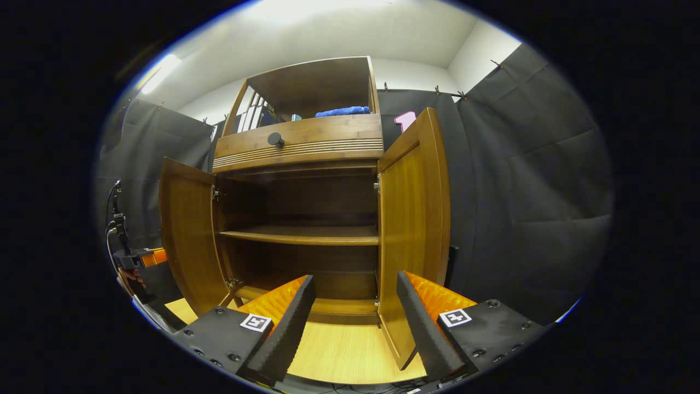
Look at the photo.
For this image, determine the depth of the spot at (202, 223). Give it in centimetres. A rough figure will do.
Looks like 42 centimetres.
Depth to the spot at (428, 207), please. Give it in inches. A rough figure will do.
The camera is 7 inches from the spot at (428, 207).
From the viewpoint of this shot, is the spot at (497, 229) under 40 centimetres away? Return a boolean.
false
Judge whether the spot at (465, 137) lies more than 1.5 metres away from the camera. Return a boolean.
false
